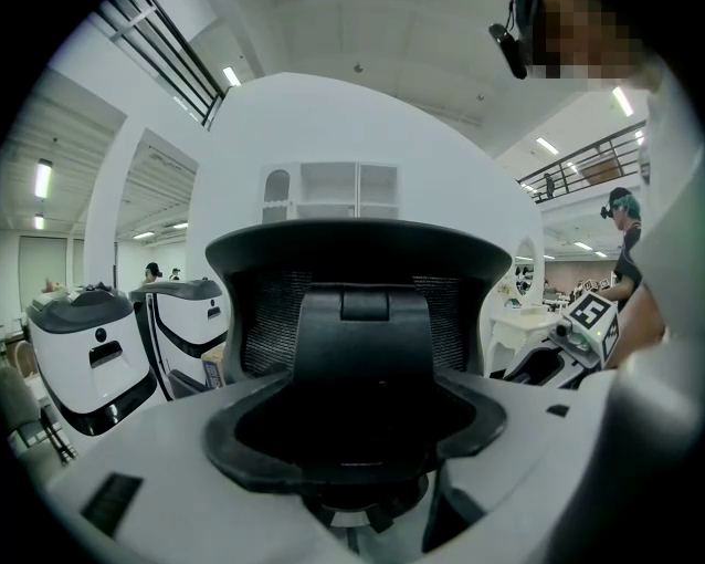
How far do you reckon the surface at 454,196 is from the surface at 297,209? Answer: About 128.6 cm
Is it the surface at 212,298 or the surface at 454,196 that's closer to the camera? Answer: The surface at 212,298
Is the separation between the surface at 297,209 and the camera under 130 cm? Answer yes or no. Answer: Yes
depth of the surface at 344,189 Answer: About 122.1 cm
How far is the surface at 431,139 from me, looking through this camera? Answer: About 118.5 cm
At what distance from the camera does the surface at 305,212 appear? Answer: About 111.4 cm
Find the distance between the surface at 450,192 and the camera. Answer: About 120.6 cm
